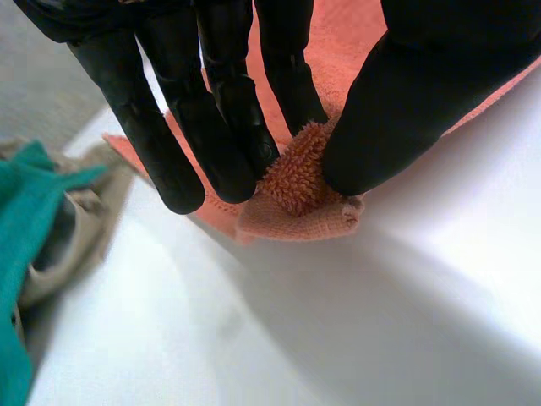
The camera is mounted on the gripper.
- By how much does the camera's distance to point column 30, row 320 exceed its distance to point column 358, row 385? Answer in cm. Roughly is fine. Digits only.
= 16
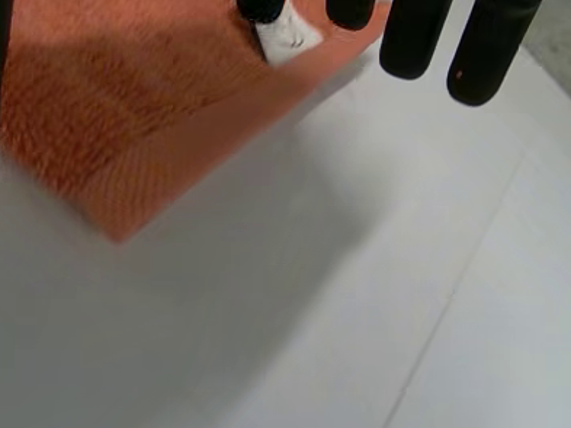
- By how much does the camera's distance to point column 448, row 63 exceed its distance to point column 179, row 305? Answer in cm. Roughly is fine. Digits only.
= 23
